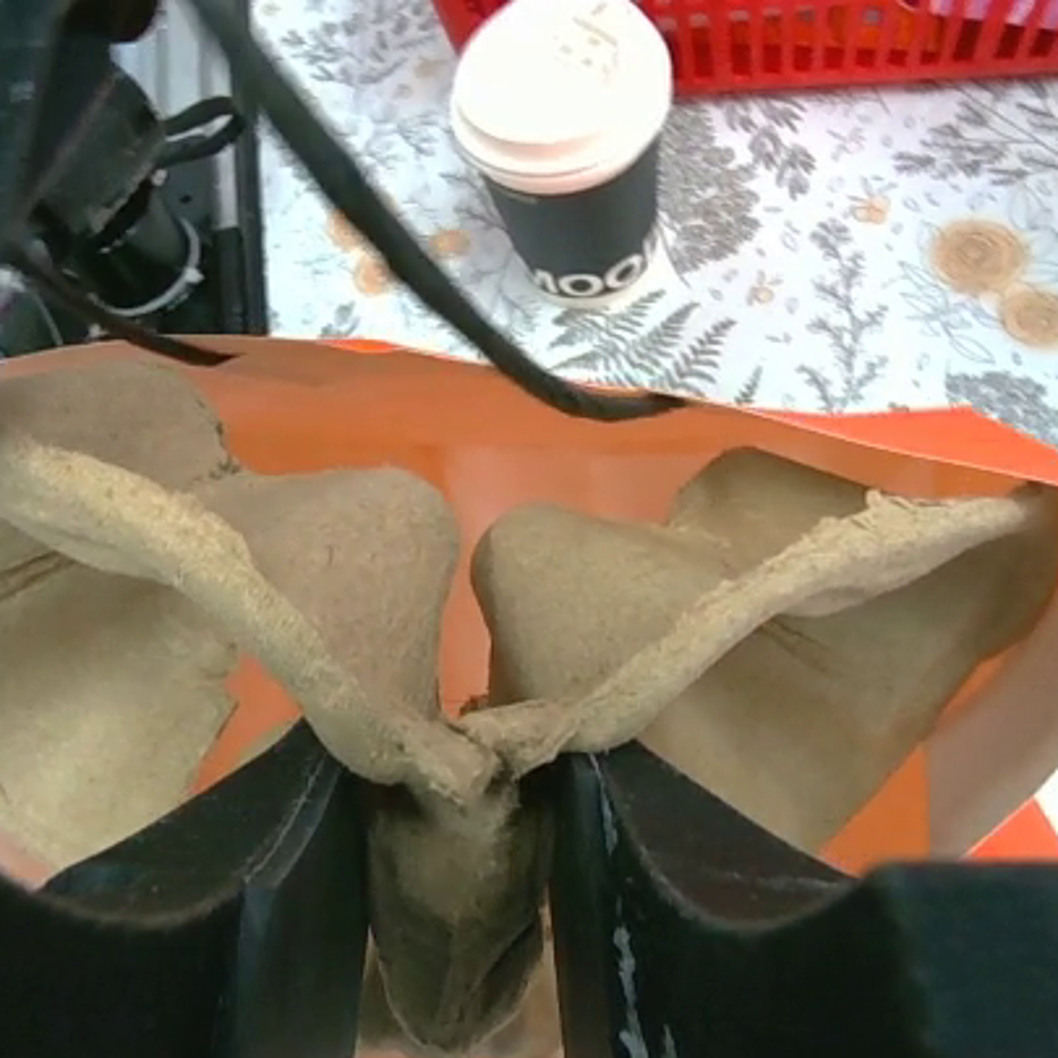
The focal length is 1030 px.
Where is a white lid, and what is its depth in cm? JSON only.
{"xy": [565, 74], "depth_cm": 39.2}
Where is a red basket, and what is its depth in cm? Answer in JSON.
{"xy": [764, 1], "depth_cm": 45.6}
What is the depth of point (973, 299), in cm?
44.7
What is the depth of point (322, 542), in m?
0.122
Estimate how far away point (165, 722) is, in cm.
14.5
